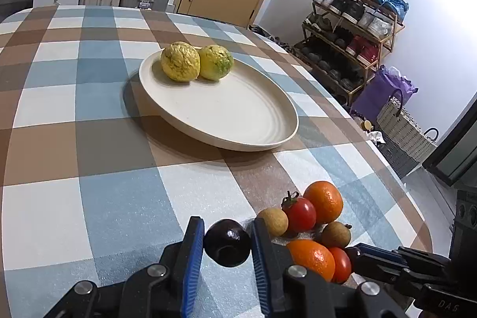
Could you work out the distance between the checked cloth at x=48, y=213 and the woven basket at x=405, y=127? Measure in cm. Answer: Roughly 125.1 centimeters in a straight line.
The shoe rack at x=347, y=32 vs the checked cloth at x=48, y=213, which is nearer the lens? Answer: The checked cloth is the nearer one.
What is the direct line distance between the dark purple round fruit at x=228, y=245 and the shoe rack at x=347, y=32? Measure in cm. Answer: I get 187.8 centimeters.
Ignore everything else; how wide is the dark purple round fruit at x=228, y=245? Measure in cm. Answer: I'd estimate 2.6 centimeters.
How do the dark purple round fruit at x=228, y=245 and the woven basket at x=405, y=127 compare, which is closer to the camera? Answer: The nearer one is the dark purple round fruit.
